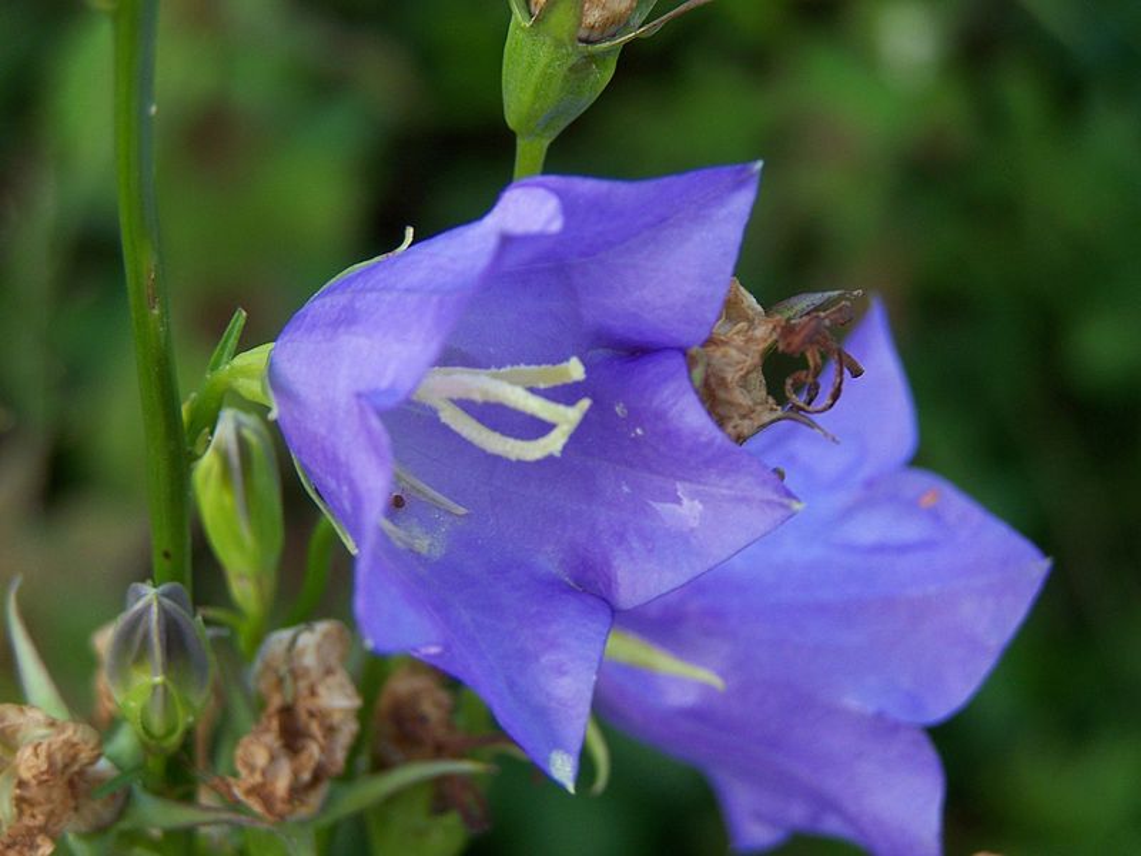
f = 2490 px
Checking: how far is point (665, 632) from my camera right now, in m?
0.208 m
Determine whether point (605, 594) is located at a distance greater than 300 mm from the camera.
no
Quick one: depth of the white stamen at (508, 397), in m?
0.176 m
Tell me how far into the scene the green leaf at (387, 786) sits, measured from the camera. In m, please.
0.190 m
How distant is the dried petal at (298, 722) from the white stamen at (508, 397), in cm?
3.1 cm
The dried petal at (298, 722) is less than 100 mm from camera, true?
no
